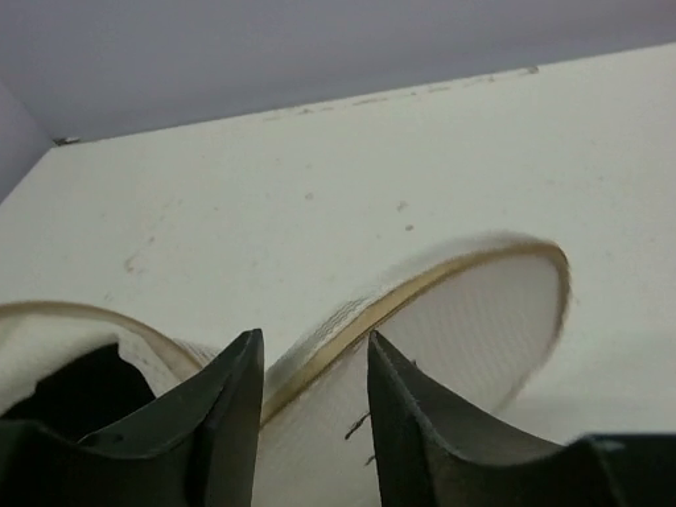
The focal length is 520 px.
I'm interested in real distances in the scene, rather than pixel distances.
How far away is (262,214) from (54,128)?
0.484 m

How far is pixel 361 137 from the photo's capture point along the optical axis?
1.644 ft

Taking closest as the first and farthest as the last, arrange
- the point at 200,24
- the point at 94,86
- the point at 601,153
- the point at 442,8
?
the point at 601,153 < the point at 442,8 < the point at 200,24 < the point at 94,86

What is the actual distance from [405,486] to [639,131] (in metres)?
0.394

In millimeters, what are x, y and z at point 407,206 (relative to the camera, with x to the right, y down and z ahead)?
(54, -37, 415)

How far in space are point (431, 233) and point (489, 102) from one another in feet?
0.540

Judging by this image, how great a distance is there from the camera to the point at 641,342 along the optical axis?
283 mm

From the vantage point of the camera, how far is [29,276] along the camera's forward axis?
524mm

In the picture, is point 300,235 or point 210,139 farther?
point 210,139

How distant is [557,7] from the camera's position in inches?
18.83

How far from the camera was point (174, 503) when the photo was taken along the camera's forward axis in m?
0.061

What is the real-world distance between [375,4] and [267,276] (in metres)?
0.296

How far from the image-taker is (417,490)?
0.077m

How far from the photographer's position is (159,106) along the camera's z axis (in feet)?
2.224

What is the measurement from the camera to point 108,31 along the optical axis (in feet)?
2.009

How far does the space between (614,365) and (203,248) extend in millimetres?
329

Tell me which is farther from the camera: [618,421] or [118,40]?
[118,40]

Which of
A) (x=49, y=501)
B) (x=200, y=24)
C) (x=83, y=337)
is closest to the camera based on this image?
(x=49, y=501)

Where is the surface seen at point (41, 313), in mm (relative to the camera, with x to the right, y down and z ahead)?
(-130, 26, 220)

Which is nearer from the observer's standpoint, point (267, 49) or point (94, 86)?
point (267, 49)

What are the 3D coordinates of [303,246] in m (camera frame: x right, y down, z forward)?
(-0.029, -0.006, 0.422)

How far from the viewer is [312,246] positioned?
0.418 meters

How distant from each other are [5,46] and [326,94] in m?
0.441
